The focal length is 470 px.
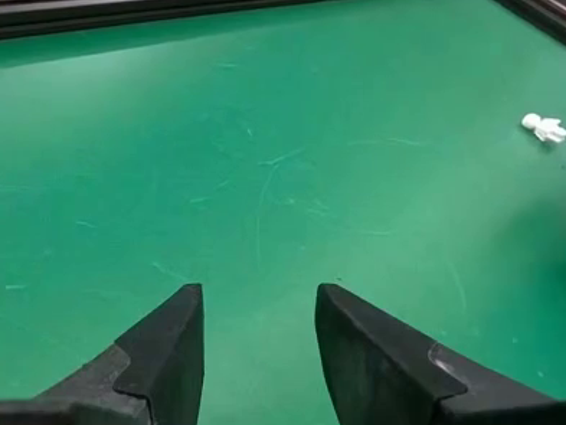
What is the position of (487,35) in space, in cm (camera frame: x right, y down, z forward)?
(22.6, -19.9, 56.4)

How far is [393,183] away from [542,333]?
115 mm

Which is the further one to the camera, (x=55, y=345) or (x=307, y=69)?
(x=307, y=69)

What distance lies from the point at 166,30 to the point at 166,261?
0.667 ft

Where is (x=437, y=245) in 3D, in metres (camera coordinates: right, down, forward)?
(0.087, 0.019, 0.282)

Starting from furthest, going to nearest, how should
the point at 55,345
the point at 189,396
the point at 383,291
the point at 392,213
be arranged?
the point at 392,213 > the point at 383,291 > the point at 55,345 > the point at 189,396

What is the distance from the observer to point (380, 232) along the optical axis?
27.2cm

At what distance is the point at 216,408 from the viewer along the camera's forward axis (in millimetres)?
172

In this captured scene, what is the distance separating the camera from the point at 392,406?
0.234 feet

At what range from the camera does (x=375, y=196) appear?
291 mm

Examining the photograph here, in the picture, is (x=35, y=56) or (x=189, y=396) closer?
(x=189, y=396)

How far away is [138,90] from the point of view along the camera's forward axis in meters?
0.279

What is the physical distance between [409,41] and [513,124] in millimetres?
125

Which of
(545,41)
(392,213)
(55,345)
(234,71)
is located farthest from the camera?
(545,41)

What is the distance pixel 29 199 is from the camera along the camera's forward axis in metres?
0.199

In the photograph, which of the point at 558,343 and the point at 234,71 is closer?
the point at 558,343

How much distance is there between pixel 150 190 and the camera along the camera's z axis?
230 mm

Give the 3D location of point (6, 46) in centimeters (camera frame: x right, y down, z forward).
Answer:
(-16.6, -10.0, 26.2)

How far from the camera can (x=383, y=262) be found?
0.257 meters

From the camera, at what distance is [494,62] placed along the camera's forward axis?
51.0 cm

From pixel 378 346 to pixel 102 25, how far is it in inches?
12.21

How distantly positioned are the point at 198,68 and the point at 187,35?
42 mm

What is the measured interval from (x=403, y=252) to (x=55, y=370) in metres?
0.188
